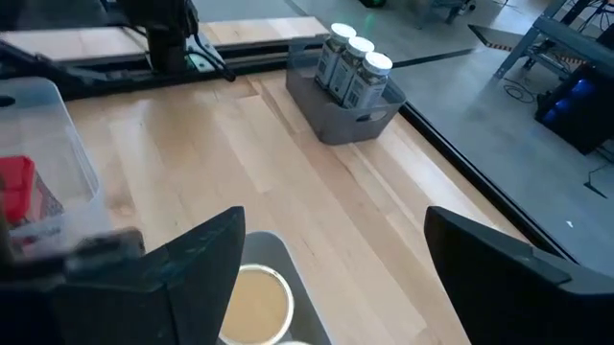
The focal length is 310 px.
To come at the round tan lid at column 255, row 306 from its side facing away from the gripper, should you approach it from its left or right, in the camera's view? left
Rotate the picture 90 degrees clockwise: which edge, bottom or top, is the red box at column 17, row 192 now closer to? top
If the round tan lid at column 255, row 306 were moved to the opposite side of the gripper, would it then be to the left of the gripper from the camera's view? no
